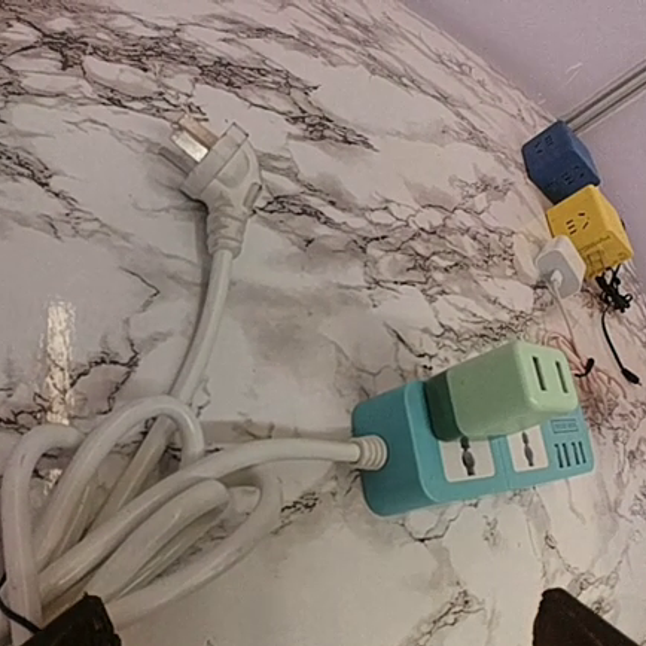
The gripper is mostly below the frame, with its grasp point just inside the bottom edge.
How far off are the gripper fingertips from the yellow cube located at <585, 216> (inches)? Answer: 17.4
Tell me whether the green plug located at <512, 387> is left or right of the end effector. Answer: right
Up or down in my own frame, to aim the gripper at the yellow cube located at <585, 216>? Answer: up
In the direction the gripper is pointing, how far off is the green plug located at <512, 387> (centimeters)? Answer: 7.9
